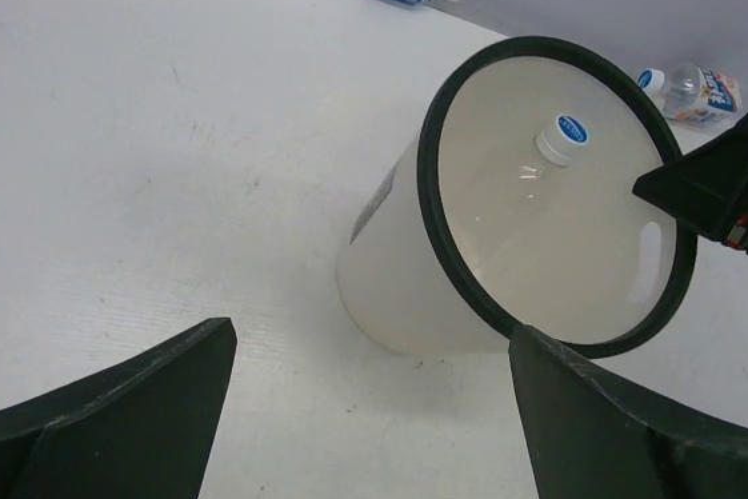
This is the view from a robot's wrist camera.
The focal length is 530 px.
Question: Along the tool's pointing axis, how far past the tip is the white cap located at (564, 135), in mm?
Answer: Only counting the approach direction, the white cap located at (564, 135) is forward of the fingertip plane by 187 mm.

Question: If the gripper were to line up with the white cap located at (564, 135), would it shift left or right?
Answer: For alignment with the white cap located at (564, 135), the direction of travel is right.

